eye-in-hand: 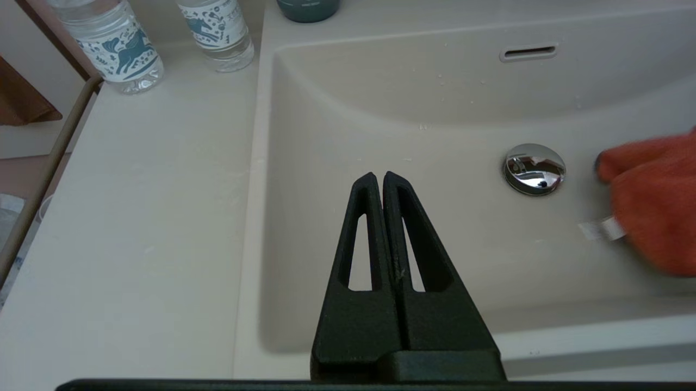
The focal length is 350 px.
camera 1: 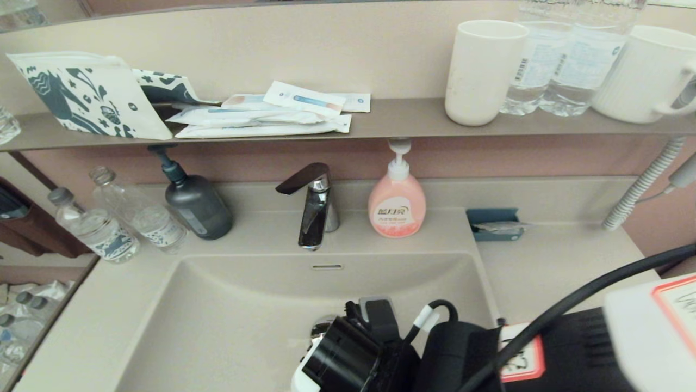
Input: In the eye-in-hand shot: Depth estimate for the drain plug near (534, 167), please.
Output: 41.0 cm
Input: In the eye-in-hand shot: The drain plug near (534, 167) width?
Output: 6.7 cm
